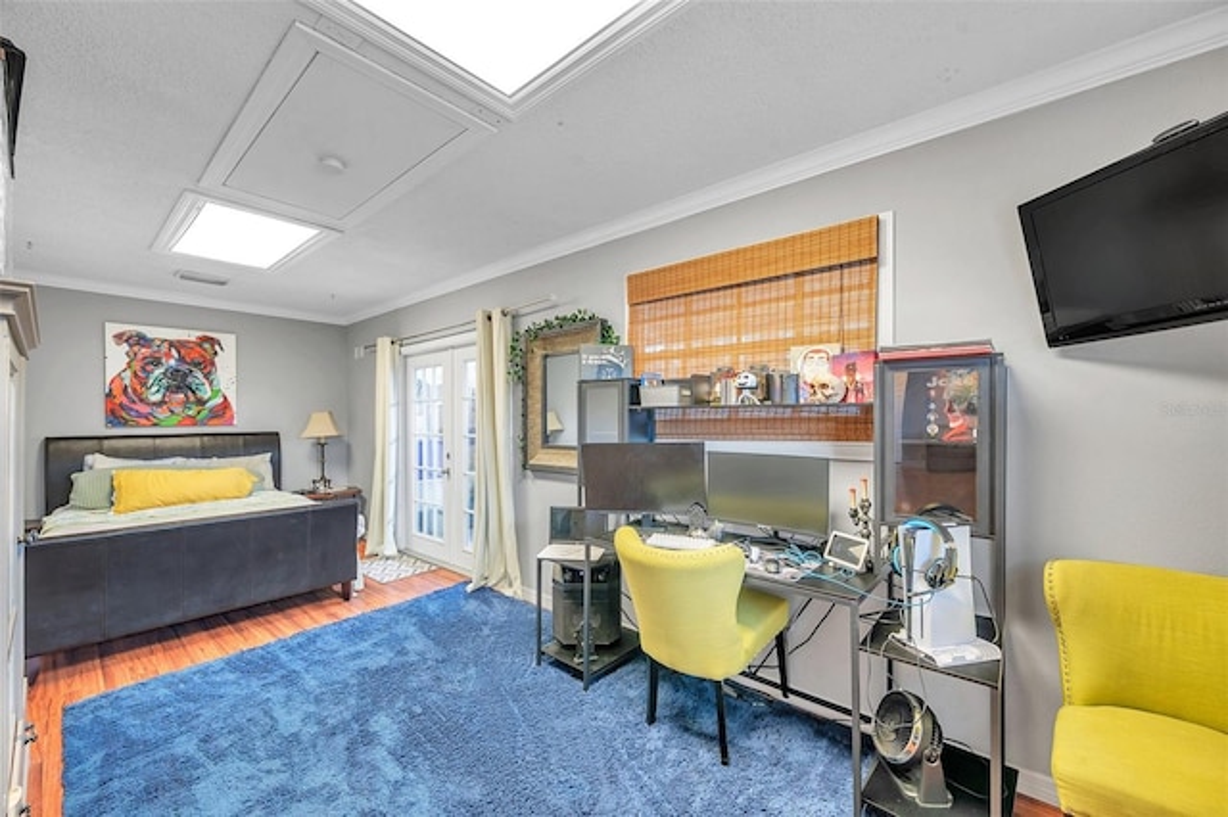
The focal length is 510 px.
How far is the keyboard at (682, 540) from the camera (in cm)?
232.7
